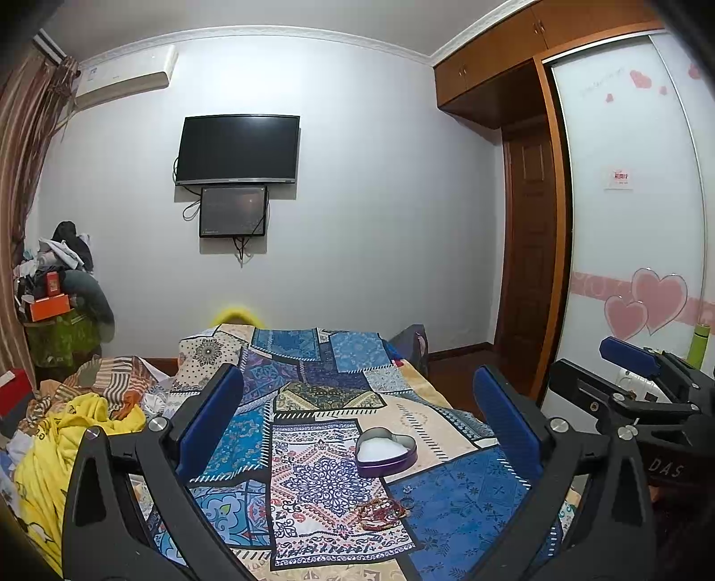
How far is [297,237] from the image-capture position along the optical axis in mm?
1604

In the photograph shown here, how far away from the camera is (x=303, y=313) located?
1.692 meters

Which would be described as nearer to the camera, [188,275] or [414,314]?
[188,275]

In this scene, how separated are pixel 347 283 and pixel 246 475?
148.0cm

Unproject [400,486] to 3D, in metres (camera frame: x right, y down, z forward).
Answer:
(0.061, 0.287, 0.320)

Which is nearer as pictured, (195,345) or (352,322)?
(195,345)

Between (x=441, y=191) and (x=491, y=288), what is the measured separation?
96.4 centimetres

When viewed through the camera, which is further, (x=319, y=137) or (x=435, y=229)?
(x=435, y=229)

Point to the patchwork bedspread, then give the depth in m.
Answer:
[456,505], 0.261 m

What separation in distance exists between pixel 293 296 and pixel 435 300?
104.6 cm

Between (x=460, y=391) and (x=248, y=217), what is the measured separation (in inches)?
68.56

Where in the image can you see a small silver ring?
(407, 500)

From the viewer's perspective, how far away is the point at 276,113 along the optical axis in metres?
1.415

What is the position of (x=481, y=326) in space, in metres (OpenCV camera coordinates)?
(1.102, 0.339, 2.264)

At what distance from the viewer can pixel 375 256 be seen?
179.1cm

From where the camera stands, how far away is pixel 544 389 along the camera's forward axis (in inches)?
43.60

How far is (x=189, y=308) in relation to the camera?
143.8 cm

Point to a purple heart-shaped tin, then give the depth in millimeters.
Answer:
[387,452], 383 millimeters

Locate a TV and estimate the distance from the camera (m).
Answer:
(236,149), 1.318 m

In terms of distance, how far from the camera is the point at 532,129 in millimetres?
1598

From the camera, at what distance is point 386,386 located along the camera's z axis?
0.829 m
